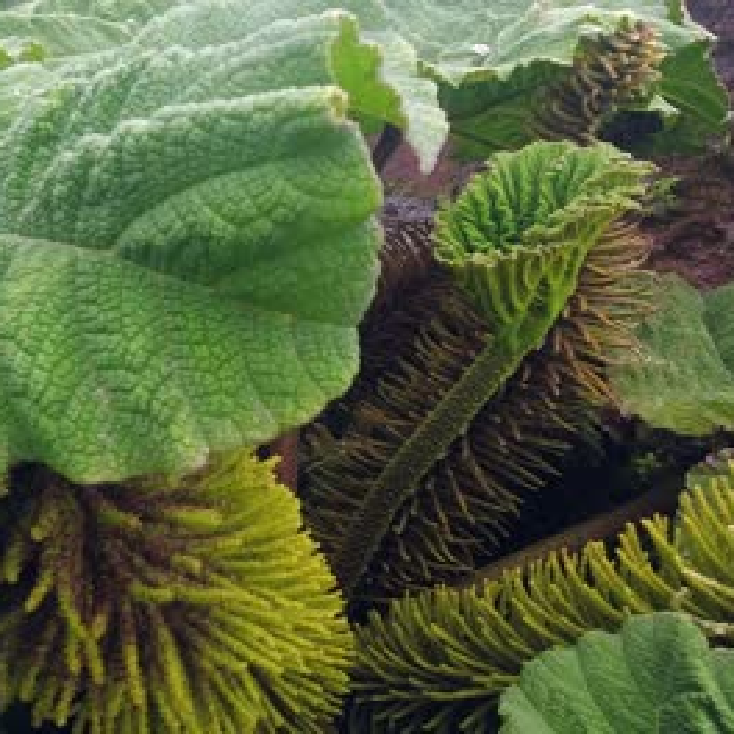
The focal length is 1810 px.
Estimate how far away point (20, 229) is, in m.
1.542
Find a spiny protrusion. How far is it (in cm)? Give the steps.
Pixel: (601, 84)
Opposite edges: (540, 137), (654, 34)
Size in pixels = √((654 - 540)² + (137 - 34)²) = 154 px
True size ≈ 18.0 cm
Depth = focal length × true size / size in pixels = 1810 × 18.0 / 154 = 211.6 cm
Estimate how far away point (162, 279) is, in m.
1.478
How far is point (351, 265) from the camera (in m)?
1.423
